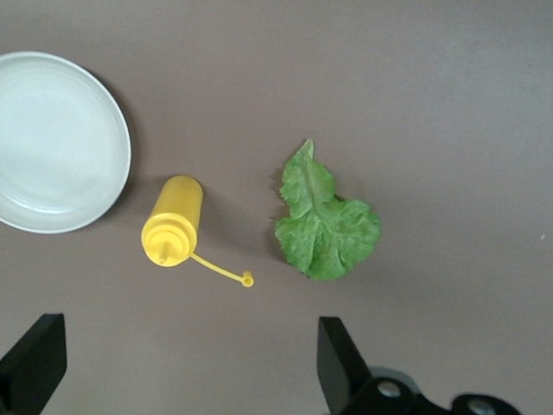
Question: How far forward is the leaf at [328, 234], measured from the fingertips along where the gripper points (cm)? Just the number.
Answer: 32.7

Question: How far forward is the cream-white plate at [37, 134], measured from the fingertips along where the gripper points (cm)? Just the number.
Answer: 32.8

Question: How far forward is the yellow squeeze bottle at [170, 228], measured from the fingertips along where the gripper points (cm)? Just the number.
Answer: 19.3

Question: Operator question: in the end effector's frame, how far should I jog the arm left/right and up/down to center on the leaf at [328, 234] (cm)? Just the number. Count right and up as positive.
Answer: [13.4, -5.2]

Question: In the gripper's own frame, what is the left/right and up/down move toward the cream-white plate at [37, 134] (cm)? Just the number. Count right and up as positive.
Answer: [-19.6, 6.3]

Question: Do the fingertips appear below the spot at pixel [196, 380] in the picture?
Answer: no

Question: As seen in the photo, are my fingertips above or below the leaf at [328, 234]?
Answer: below

